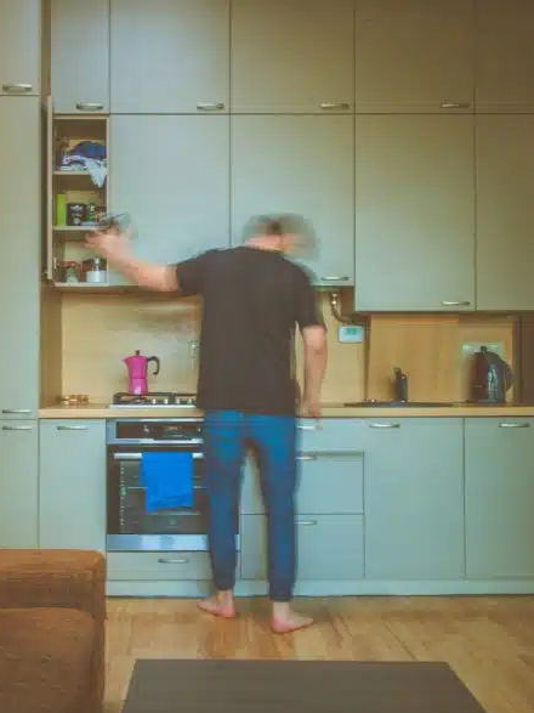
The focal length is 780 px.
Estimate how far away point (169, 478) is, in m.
3.508
